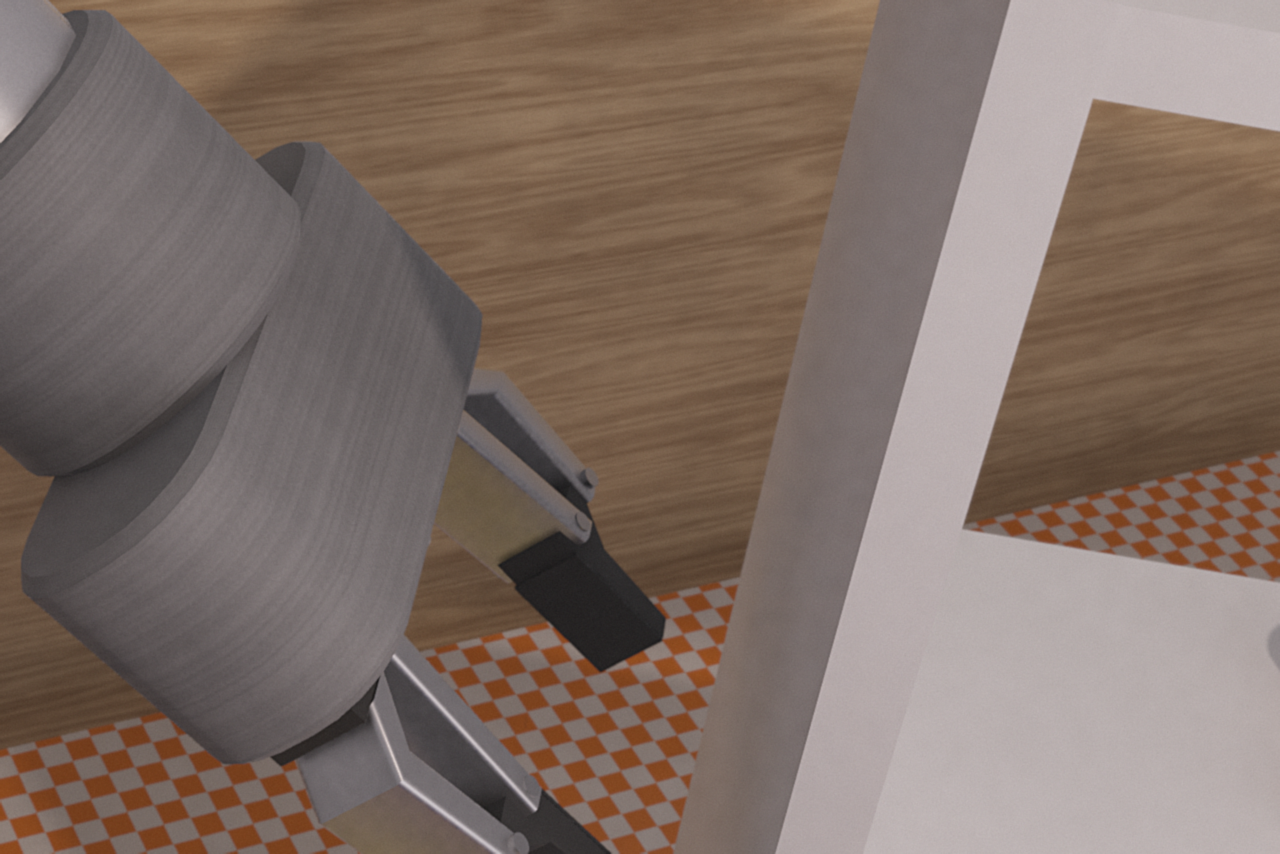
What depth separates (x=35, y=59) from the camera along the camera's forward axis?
0.46m

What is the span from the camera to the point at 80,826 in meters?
0.82

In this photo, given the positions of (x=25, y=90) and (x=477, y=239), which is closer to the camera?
(x=25, y=90)

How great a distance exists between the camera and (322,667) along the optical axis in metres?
0.47

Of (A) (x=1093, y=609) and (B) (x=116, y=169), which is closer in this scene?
(B) (x=116, y=169)

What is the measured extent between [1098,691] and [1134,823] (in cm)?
4.0

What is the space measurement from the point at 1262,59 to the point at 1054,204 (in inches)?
1.45

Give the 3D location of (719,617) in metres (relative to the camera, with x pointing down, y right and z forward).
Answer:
(0.067, 0.028, 0.944)

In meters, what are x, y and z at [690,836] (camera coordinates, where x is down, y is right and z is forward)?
(0.101, 0.012, 0.658)

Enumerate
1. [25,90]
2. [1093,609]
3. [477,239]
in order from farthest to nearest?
[477,239], [1093,609], [25,90]

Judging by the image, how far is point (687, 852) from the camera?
659 millimetres

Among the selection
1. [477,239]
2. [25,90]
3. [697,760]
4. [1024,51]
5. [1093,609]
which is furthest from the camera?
[477,239]

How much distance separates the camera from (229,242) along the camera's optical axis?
47.6 cm

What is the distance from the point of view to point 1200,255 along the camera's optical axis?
3.379 feet

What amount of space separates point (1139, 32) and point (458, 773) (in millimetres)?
210

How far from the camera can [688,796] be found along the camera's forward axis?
26.90 inches

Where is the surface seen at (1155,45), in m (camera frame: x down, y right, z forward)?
(-0.054, 0.073, 0.378)

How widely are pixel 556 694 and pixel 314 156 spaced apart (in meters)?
0.40

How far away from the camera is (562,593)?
0.58 metres

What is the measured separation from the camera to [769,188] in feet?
2.94

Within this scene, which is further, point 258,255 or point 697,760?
point 697,760

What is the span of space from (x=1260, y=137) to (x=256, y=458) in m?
0.62

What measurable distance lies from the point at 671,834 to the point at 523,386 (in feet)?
0.52
